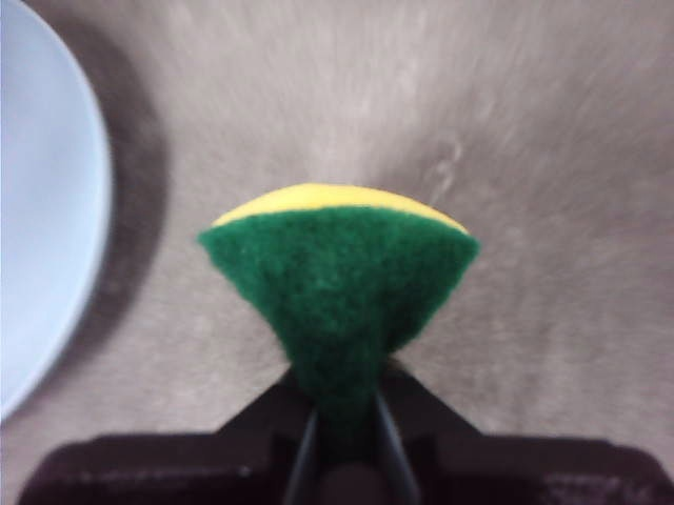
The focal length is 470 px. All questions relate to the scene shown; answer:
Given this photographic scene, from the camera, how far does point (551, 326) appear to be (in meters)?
0.17

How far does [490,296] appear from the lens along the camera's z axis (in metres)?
0.18

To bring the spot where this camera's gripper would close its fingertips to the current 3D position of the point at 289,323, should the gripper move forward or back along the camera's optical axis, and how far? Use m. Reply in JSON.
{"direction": "back", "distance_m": 0.040}

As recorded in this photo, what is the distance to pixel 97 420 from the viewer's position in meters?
0.18

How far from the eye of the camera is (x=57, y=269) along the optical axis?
17.9 cm

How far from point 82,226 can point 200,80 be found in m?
0.07

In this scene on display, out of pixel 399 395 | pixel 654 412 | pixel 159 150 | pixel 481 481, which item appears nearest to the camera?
pixel 481 481

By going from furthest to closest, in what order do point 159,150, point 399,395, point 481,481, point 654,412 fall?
point 159,150, point 654,412, point 399,395, point 481,481

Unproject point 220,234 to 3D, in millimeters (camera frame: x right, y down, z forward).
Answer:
(-26, -4, 100)

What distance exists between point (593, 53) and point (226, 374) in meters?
0.19

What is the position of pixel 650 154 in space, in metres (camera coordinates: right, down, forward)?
(0.115, -0.037, 0.181)

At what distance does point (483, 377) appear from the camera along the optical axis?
0.566ft

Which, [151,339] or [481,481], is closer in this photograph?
[481,481]

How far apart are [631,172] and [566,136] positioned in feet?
0.09

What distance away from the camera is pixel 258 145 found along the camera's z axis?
0.624 feet

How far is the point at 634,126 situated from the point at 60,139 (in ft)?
0.72

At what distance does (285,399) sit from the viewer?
0.09 metres

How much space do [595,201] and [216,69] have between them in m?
0.16

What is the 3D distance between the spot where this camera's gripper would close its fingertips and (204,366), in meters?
0.07

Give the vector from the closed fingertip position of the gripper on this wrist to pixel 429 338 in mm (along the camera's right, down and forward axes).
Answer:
(31, 6, 42)

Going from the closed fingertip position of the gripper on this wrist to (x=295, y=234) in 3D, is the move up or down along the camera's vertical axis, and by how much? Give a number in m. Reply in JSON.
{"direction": "up", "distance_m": 0.029}

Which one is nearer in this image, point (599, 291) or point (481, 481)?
point (481, 481)

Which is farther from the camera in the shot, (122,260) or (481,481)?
(122,260)

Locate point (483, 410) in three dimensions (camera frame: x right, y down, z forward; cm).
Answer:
(5.0, 5.7, 17.1)

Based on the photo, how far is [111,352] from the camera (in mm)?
182

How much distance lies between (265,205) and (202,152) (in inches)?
4.06

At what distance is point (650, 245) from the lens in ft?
0.58
